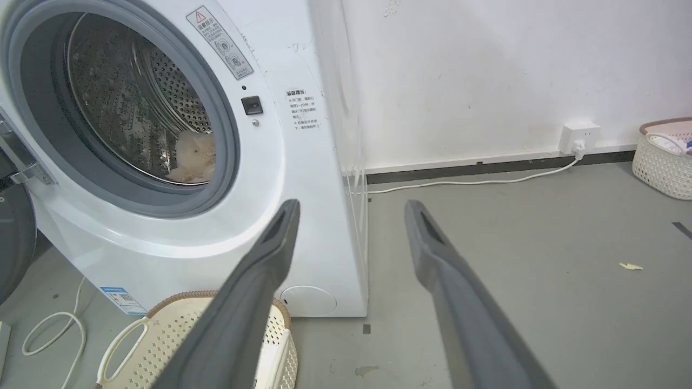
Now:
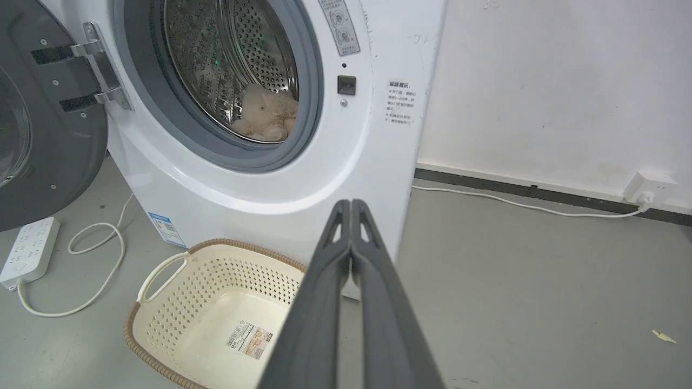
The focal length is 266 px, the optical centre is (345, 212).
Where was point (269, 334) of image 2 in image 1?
[255, 380]
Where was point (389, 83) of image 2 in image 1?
[287, 93]
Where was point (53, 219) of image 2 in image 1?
[2, 323]
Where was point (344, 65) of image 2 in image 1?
[243, 87]
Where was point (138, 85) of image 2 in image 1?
[55, 157]
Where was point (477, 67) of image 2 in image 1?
[393, 69]
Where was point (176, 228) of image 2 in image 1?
[133, 296]
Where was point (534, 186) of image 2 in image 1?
[480, 162]
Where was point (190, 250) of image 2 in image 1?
[148, 314]
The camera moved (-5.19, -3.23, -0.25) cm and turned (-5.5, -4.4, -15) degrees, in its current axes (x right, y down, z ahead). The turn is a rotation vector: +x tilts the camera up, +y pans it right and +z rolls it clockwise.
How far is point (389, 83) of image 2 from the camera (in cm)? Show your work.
In image 1: (287, 93)
Lens distortion: small
Without the rotation = (287, 93) rotated by (5.5, 4.4, 15) degrees = (343, 53)
Shift in x = 343 − 389 = -46 px
Pixels from centre = 343 − 345 = -2 px
Depth = (focal length × move right − pixels from centre × move ahead) / shift = (266 × (-5.19) − (-2) × (-0.25)) / (-46) = (-1380.54 − 0.5) / (-46) = -1381.04 / (-46) = 30.0 cm
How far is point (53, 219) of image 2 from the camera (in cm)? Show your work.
In image 1: (2, 323)
Lens distortion: too large to triangulate
Estimated depth ≈ 81.4 cm
